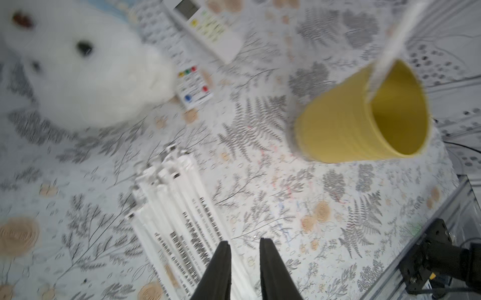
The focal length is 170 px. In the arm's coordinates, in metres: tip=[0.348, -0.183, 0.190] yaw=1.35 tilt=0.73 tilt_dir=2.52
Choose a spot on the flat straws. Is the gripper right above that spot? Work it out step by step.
Flat straws: pixel (182, 207)
Spot straight below the gripper: (206, 210)
Gap right in the image ~ -0.034 m
Gap up in the image ~ 0.005 m
Image right, in the arm's axes = (cos(yaw), sin(yaw)) = (cos(1.35), sin(1.35)) = (0.219, 0.976)
Image up, in the arm's axes = (-sin(yaw), cos(yaw)) = (-0.976, 0.219)
Move = gap right * image right + gap up * image up = -0.034 * (0.219, 0.976) + 0.005 * (-0.976, 0.219) = (-0.012, -0.032) m
Goal = tip + move = (0.348, -0.183) + (-0.012, -0.032) = (0.336, -0.215) m
Length of the move = sqrt((-0.012)**2 + (-0.032)**2) = 0.034 m
Lined up (within 0.02 m)? 0.034 >= 0.02, so no
